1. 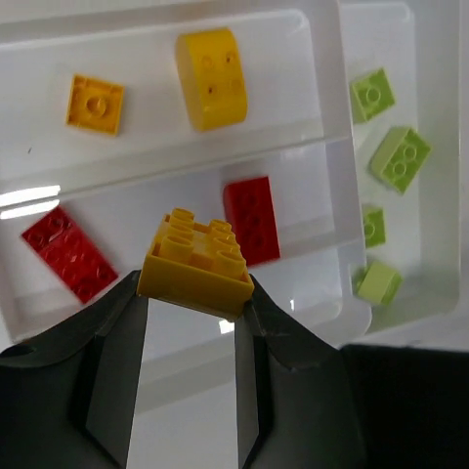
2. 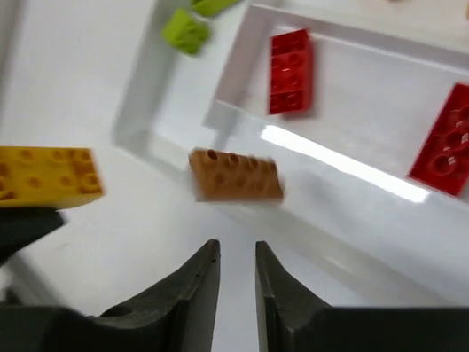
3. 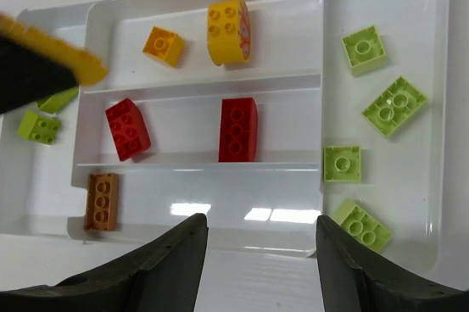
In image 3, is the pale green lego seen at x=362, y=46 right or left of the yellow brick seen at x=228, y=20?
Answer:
right
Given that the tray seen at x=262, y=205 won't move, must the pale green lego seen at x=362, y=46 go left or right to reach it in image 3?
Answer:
left
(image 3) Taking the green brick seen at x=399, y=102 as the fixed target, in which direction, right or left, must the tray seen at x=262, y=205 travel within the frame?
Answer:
right
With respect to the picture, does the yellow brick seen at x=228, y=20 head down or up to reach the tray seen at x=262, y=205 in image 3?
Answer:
down
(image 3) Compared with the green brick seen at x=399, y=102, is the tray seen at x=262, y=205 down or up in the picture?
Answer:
down
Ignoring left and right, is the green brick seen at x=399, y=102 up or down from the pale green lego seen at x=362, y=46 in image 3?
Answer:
down
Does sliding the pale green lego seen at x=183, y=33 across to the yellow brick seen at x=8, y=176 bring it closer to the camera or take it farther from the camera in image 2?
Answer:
closer
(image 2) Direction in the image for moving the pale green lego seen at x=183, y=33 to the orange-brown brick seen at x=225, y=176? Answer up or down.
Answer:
down
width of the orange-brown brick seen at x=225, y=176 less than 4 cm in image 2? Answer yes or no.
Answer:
yes
